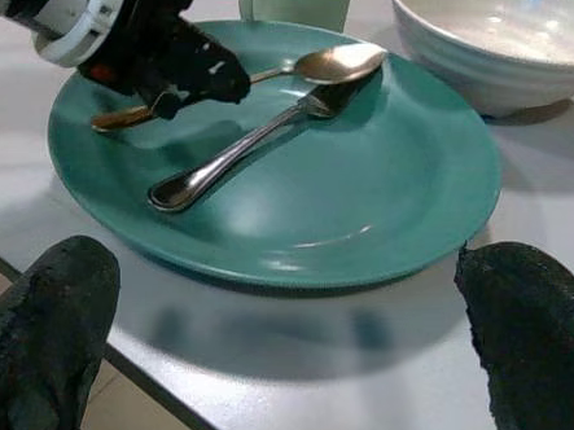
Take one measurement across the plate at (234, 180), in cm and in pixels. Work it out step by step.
True span ≈ 20.3 cm
Opposite edges: (69, 191), (498, 164)
Span in the image = sqrt((498 - 69)^2 + (191 - 164)^2) = 430 px
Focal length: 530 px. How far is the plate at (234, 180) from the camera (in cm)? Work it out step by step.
Depth = focal length * true span / span in the image = 530 * 20.3 / 430 = 25.0 cm
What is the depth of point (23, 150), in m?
0.286
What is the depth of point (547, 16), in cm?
37.3
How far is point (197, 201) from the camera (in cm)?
25.9
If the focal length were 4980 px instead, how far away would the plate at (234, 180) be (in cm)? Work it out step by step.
Depth = focal length * true span / span in the image = 4980 * 20.3 / 430 = 235.1 cm
